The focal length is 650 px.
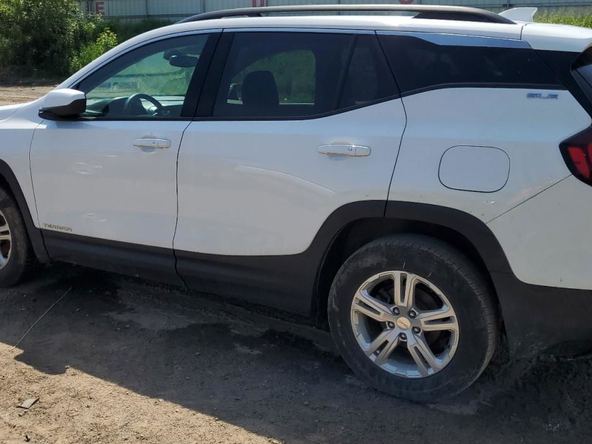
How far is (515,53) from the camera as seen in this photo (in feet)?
10.0

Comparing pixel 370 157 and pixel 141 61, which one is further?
pixel 141 61

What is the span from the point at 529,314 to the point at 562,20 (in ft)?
64.1

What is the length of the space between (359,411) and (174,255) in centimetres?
147

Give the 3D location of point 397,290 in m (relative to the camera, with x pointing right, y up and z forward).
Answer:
(0.51, -0.35, 3.28)

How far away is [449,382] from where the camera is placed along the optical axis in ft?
10.6

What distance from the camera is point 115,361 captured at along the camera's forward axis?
385cm

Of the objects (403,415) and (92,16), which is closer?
(403,415)

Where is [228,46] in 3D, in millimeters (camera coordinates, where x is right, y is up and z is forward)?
(-402, 1057, 3912)

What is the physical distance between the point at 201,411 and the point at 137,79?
2.19 meters

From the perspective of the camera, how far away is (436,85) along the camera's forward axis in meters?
3.19

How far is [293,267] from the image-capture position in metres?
3.57

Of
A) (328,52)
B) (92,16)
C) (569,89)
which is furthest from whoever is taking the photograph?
(92,16)

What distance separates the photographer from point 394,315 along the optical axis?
333 cm

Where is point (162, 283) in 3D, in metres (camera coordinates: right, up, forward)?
(-0.97, -0.45, 4.74)

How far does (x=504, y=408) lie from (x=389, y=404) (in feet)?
1.90

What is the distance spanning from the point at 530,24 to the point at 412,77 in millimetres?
666

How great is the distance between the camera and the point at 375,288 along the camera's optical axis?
11.2ft

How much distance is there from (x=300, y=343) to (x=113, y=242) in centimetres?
137

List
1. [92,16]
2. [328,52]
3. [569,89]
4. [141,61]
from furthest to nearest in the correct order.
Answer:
[92,16] > [141,61] > [328,52] > [569,89]

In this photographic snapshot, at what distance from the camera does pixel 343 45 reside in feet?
11.5

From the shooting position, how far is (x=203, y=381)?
142 inches
